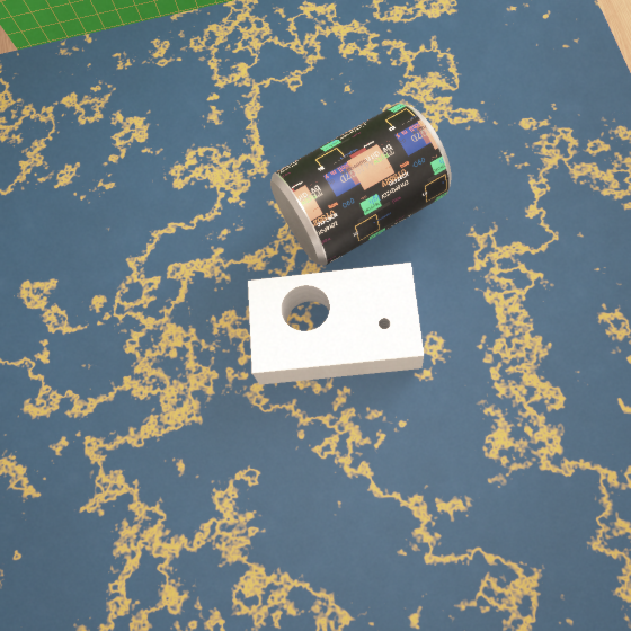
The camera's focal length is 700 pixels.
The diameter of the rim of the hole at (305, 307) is 3.4 cm.
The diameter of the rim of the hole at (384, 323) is 0.8 cm.
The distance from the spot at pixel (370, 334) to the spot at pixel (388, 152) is 12.1 cm.
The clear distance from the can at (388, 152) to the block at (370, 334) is 0.6 cm.
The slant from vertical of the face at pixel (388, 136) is 87 degrees.
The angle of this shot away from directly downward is 22 degrees.
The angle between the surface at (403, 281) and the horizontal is 0 degrees.
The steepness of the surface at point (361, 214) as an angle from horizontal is 56 degrees.
